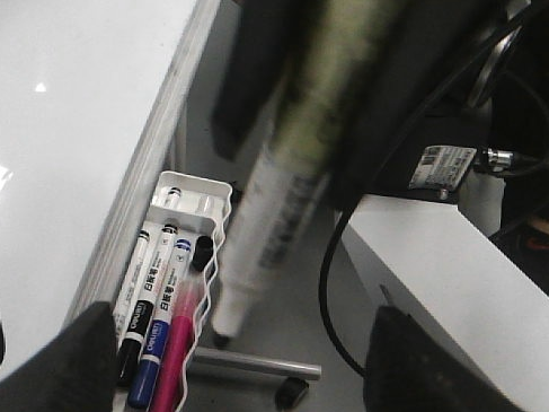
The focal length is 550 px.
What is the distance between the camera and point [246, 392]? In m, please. 1.16
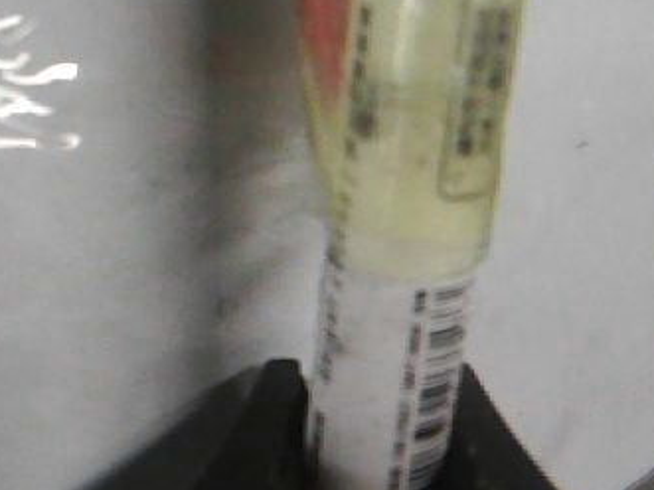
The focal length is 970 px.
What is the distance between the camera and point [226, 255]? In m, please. 0.13
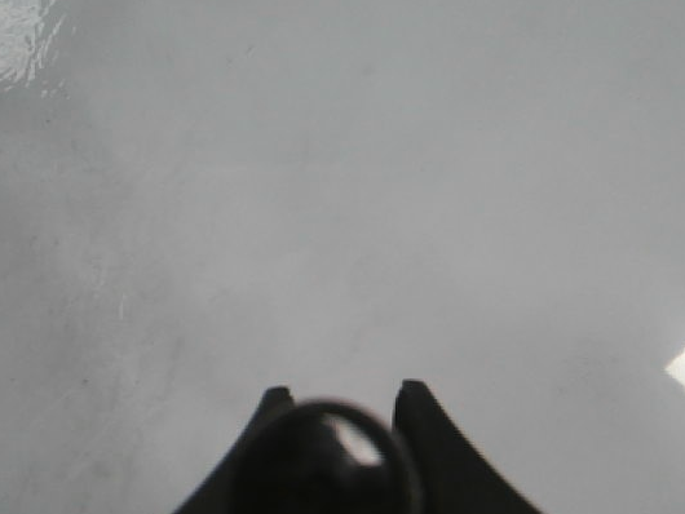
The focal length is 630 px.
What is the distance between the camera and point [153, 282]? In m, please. 0.28
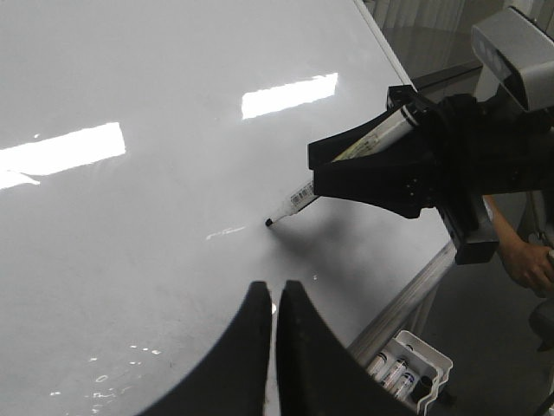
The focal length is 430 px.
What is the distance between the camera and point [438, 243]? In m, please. 0.46
